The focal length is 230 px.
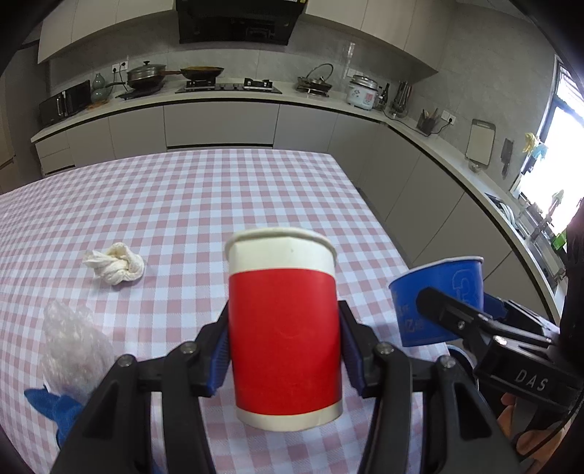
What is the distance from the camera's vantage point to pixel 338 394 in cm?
8.1

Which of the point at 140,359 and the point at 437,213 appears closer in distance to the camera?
the point at 140,359

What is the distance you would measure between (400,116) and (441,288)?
7.701ft

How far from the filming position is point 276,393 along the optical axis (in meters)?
0.07

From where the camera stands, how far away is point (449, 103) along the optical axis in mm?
1226

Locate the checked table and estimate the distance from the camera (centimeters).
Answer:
(219, 197), 30.2 centimeters

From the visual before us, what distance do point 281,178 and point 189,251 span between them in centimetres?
20.4

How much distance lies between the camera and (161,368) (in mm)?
67

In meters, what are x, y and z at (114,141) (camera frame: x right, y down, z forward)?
(-1.200, -0.756, 1.097)

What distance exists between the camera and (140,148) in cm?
122.0

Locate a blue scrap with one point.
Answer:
[55, 408]

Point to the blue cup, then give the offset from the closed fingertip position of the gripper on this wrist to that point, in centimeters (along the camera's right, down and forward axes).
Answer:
(433,275), offset (9.4, -1.8, -1.3)

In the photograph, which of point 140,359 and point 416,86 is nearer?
point 140,359

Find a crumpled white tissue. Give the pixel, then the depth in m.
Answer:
[115, 268], 0.171 m

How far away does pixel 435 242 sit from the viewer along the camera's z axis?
1163 millimetres

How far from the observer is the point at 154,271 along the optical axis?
0.675 ft

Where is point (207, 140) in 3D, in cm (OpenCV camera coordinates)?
(-53.2, -73.6, 133.8)

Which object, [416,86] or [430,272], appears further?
[416,86]

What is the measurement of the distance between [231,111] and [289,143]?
479mm

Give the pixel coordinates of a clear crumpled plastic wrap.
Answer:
[73,350]

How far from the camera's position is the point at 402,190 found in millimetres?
1413

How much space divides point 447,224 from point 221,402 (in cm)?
139.1
